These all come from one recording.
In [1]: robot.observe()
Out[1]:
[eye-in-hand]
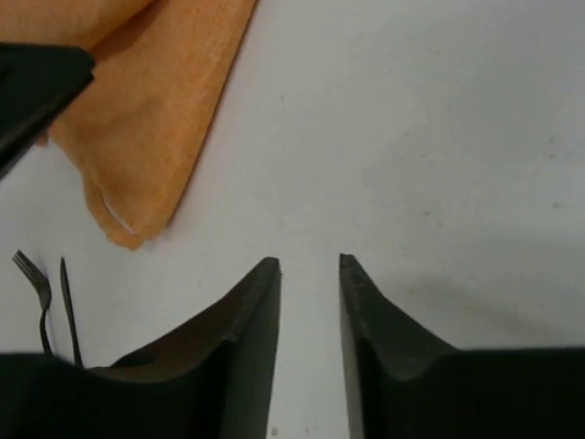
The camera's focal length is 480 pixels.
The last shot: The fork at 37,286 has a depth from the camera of 47.8 cm.
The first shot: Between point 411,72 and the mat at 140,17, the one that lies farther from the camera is the mat at 140,17.
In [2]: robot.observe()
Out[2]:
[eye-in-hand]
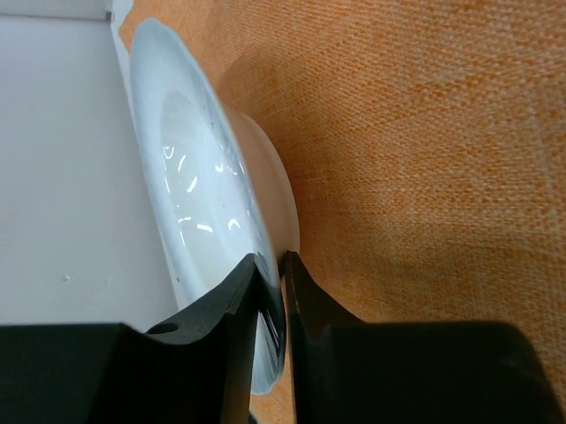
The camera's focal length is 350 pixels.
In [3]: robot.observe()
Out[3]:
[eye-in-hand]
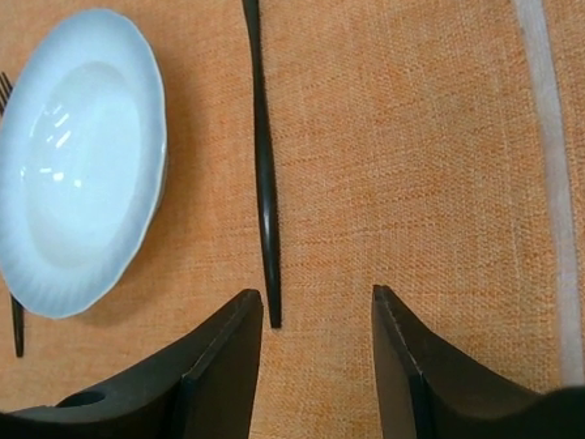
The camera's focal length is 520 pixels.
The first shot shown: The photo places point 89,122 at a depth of 38.1 cm.
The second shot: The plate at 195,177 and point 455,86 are 17.0 cm apart.
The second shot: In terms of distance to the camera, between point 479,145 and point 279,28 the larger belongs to point 279,28.
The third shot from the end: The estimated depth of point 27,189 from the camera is 51.5 cm.
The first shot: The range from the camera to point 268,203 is 25.8 cm.
